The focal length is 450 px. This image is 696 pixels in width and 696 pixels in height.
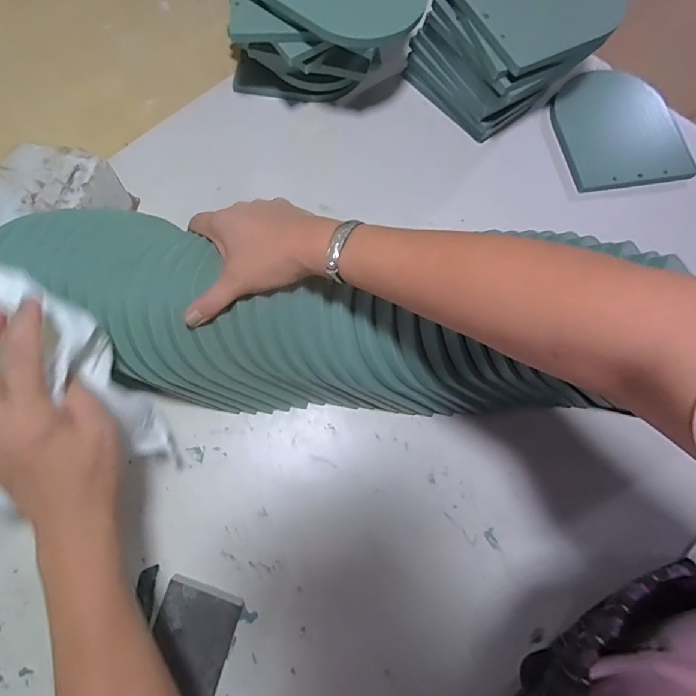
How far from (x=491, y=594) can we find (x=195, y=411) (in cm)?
34.0

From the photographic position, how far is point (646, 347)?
0.700 ft

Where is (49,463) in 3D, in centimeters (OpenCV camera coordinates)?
(-17.8, 6.7, 24.9)

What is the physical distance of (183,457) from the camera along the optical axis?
451 mm

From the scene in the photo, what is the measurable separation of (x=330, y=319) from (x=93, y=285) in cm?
20.2

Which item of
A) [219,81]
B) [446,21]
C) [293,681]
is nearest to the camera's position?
[293,681]

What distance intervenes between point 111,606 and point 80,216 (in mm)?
311

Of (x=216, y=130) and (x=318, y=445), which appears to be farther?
(x=216, y=130)

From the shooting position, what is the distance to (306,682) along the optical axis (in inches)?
16.58

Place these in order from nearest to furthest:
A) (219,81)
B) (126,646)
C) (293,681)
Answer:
1. (126,646)
2. (293,681)
3. (219,81)

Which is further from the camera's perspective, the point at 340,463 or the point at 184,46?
the point at 184,46

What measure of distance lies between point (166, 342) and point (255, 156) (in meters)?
0.308

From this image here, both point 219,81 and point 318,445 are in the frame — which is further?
point 219,81

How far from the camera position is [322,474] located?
0.463m

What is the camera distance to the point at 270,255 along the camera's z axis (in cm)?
33.3

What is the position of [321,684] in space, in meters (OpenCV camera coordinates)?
(-0.030, 0.299, 0.423)

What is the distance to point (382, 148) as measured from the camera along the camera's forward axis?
57.7cm

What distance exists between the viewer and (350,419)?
1.581 ft

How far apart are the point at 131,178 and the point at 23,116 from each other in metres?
0.206

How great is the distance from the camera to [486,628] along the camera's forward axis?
456 mm

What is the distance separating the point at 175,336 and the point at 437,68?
47.4 centimetres

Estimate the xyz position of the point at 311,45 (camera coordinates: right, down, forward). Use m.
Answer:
(-0.044, -0.337, 0.467)

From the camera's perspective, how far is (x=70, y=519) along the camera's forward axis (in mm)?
256
